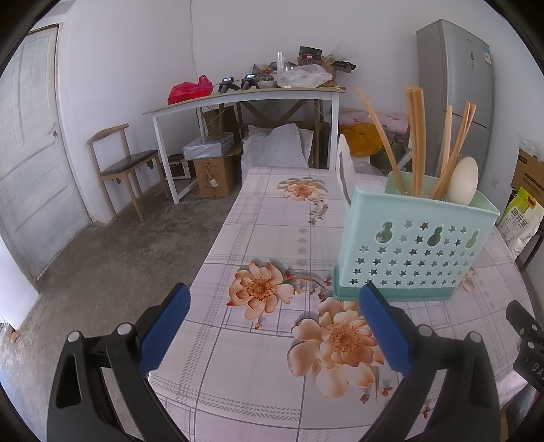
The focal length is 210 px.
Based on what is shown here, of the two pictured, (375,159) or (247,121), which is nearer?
(375,159)

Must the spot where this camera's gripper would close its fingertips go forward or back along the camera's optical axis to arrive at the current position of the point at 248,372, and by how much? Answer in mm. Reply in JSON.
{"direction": "forward", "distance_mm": 41}

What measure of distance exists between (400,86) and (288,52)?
1.206 meters

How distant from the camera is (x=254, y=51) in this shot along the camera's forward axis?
164.2 cm

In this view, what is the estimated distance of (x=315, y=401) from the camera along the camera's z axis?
144 millimetres

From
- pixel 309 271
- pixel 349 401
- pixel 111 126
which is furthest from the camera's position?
pixel 111 126

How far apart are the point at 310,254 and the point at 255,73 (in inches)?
77.12

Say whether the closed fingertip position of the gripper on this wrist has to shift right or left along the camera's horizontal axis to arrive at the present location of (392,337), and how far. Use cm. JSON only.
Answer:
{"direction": "right", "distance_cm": 4.9}

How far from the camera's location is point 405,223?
161 mm

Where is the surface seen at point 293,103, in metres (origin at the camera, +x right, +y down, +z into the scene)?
(0.209, -1.230, 1.776)

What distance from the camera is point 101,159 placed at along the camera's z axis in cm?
122.3

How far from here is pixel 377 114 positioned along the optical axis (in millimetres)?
1634

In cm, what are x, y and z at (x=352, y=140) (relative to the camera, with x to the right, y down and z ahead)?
(67.8, -74.5, 156.1)

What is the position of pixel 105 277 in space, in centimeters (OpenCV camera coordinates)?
(-99.5, 28.7, 93.4)

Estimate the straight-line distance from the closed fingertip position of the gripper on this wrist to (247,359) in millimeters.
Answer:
116

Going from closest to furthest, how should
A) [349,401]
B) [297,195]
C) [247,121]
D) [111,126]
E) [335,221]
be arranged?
[349,401]
[335,221]
[297,195]
[111,126]
[247,121]

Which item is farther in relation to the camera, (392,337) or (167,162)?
(167,162)

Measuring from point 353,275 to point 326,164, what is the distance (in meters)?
1.736

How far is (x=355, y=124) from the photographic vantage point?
1.606 meters

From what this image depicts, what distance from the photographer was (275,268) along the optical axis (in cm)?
29.6

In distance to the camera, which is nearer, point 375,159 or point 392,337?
point 392,337

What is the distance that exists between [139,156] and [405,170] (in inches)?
98.88

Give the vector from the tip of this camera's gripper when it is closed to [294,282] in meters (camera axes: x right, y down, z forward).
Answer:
(0.031, 0.036, 0.142)

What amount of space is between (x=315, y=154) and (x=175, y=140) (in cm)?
155.4

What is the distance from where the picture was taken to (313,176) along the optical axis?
0.527 metres

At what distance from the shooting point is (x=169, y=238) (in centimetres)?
119.4

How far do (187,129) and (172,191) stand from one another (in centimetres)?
106.6
